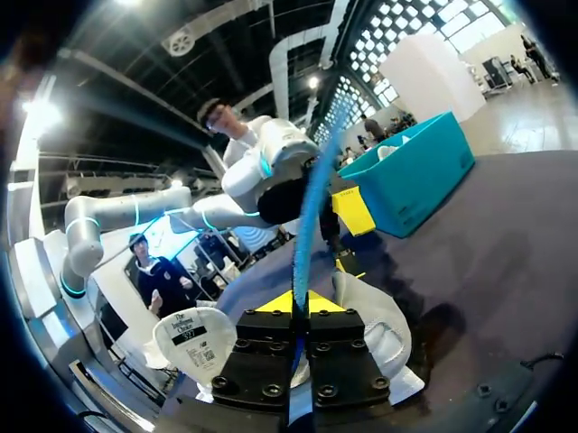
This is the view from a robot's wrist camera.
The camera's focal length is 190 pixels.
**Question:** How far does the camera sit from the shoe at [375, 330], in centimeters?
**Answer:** about 10.2 centimeters

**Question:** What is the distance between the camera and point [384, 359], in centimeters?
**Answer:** about 9.8 centimeters

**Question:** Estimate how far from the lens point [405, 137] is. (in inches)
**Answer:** about 18.0 inches

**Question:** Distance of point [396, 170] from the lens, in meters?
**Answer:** about 0.281 meters

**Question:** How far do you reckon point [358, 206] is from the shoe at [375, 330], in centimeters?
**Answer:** about 10.0 centimeters

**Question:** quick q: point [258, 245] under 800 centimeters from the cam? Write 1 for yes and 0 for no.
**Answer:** 1

